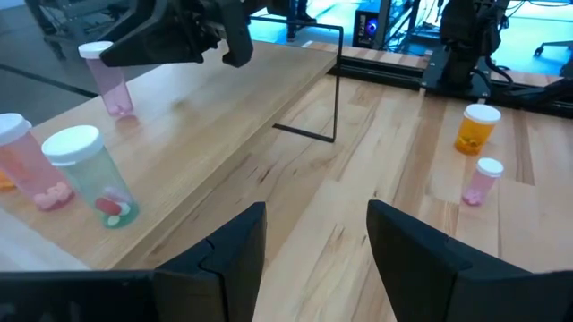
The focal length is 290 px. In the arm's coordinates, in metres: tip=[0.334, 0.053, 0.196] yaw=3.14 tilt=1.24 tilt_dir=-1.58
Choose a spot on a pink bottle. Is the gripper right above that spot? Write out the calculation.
Pink bottle: at (108, 75)
Spot straight below the gripper: below the image
Error right in the image ≈ -0.168 m
Error up in the image ≈ 0.173 m
Image right, in the arm's axes = (cos(yaw), sin(yaw)) = (cos(3.14), sin(3.14)) = (-1.000, 0.002)
Image up, in the arm's axes = (-sin(yaw), cos(yaw)) = (-0.002, -1.000)
Move = error right · image right + error up · image up = -0.168 · (-1.000, 0.002) + 0.173 · (-0.002, -1.000) = (0.168, -0.173) m
Goal = tip + move = (0.334, 0.053) + (0.168, -0.173) = (0.502, -0.120) m
Length of the move = √(0.168² + (-0.173)²) = 0.241 m
Lined up (within 0.02 m)? 0.241 ≥ 0.02, so no
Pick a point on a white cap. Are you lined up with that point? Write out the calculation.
White cap: at (74, 144)
Spot straight below the gripper: below the image
Error right in the image ≈ -0.119 m
Error up in the image ≈ 0.047 m
Image right, in the arm's axes = (cos(yaw), sin(yaw)) = (cos(3.14), sin(3.14)) = (-1.000, 0.002)
Image up, in the arm's axes = (-sin(yaw), cos(yaw)) = (-0.002, -1.000)
Move = error right · image right + error up · image up = -0.119 · (-1.000, 0.002) + 0.047 · (-0.002, -1.000) = (0.119, -0.047) m
Goal = tip + move = (0.334, 0.053) + (0.119, -0.047) = (0.453, 0.006) m
Length of the move = √(0.119² + (-0.047)²) = 0.128 m
Lined up (within 0.02 m)? 0.128 ≥ 0.02, so no
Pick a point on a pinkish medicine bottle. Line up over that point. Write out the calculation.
Pinkish medicine bottle: at (40, 182)
Spot straight below the gripper: below the image
Error right in the image ≈ -0.169 m
Error up in the image ≈ 0.063 m
Image right, in the arm's axes = (cos(yaw), sin(yaw)) = (cos(3.14), sin(3.14)) = (-1.000, 0.002)
Image up, in the arm's axes = (-sin(yaw), cos(yaw)) = (-0.002, -1.000)
Move = error right · image right + error up · image up = -0.169 · (-1.000, 0.002) + 0.063 · (-0.002, -1.000) = (0.169, -0.063) m
Goal = tip + move = (0.334, 0.053) + (0.169, -0.063) = (0.503, -0.010) m
Length of the move = √(0.169² + (-0.063)²) = 0.180 m
Already lined up (within 0.02 m)? 0.180 ≥ 0.02, so no
